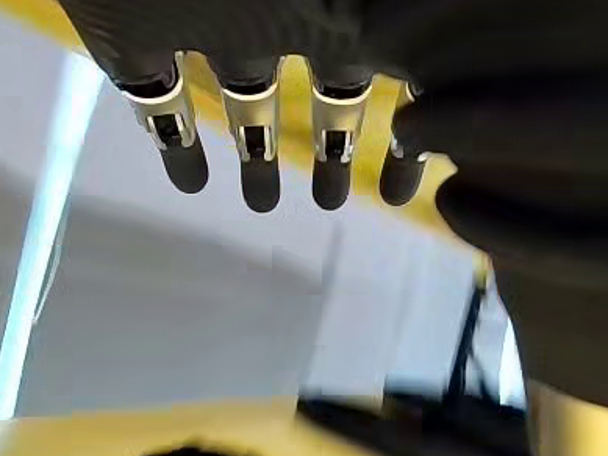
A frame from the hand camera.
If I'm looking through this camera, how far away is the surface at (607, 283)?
6.5 cm

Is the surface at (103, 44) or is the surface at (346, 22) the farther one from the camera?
The surface at (103, 44)

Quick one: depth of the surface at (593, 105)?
5.6 cm

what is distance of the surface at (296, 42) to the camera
8.7 cm

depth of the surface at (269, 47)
8.9 cm

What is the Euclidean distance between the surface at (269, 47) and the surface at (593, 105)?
5.3 cm

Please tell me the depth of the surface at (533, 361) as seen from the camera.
8.4 cm

